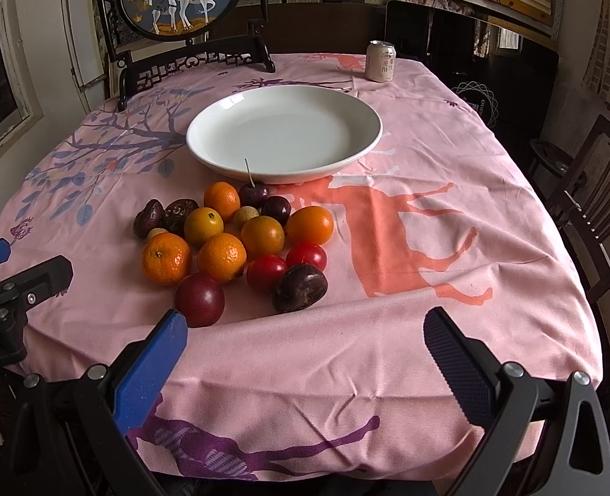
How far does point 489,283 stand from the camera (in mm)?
209

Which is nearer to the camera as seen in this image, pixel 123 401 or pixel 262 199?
pixel 123 401

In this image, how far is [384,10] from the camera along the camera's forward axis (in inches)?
34.95

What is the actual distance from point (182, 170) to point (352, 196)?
213mm

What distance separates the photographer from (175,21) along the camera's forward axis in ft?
1.470

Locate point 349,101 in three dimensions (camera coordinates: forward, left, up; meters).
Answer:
(0.383, -0.068, 0.219)

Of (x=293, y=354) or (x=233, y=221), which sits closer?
(x=293, y=354)

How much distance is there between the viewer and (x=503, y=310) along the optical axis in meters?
0.194

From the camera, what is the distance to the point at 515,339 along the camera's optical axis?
17.6 cm

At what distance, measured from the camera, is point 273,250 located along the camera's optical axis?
0.748ft

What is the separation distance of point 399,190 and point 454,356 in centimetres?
24.1

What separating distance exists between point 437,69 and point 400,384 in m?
2.928

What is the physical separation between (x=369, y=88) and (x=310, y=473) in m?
0.590

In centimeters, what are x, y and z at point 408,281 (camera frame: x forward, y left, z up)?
(22.4, -8.6, -2.9)

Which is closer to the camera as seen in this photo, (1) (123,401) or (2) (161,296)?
(1) (123,401)

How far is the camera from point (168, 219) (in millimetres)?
249

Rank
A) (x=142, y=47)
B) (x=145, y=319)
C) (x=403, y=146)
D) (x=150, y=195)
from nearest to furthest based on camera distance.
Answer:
(x=145, y=319) < (x=150, y=195) < (x=403, y=146) < (x=142, y=47)

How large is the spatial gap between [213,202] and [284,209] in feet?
0.218

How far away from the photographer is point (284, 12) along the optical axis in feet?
3.134

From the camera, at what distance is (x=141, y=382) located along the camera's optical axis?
0.070 m

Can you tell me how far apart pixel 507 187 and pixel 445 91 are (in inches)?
13.16

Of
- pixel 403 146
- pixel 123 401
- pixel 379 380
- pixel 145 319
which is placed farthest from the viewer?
pixel 403 146

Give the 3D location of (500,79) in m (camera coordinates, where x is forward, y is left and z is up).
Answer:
(1.454, -1.461, 1.225)
